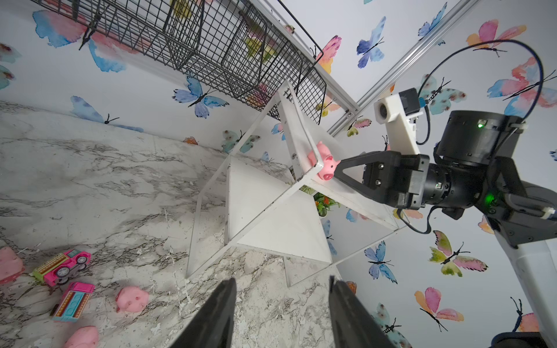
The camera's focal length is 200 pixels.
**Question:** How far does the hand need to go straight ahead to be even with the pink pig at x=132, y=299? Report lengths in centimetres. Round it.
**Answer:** 13 centimetres

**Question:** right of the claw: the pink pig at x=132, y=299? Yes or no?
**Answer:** no

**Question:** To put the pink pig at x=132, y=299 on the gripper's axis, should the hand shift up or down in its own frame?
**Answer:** down

